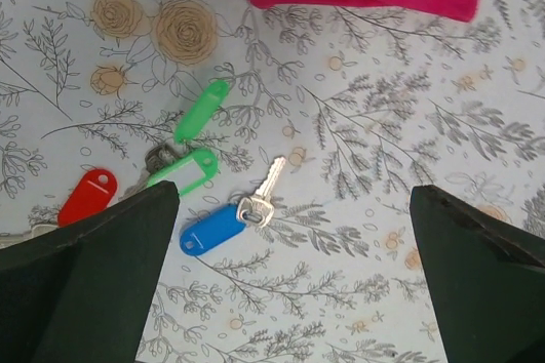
Suppose the red-tagged key seen at (95,189) slid a tiny bit right within the picture. Would its on-screen distance from the blue key seen at (221,227) grow?
no
Taking the red-tagged key seen at (95,189) as zero, is the gripper's sideways error toward the camera's right or left?
right
